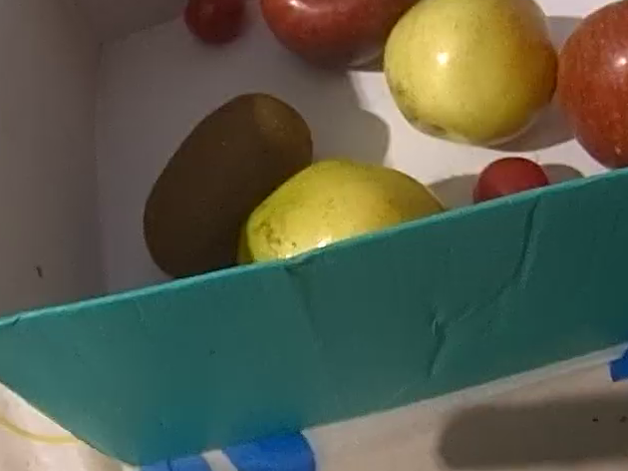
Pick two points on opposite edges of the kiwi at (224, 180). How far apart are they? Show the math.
Real size ≈ 7.0 cm
Endpoints: (160, 269), (283, 101)
Apparent size = √((283 - 160)² + (269 - 101)²) = 208 px
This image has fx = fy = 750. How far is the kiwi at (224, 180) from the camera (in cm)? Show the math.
Depth = focal length × real size / apparent size = 750 × 7.0 / 208 = 25.2 cm
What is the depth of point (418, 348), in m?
0.19
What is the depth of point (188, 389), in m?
0.18
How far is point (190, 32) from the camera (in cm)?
30.4
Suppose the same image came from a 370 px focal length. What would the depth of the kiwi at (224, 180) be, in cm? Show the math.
Depth = focal length × real size / apparent size = 370 × 7.0 / 208 = 12.5 cm
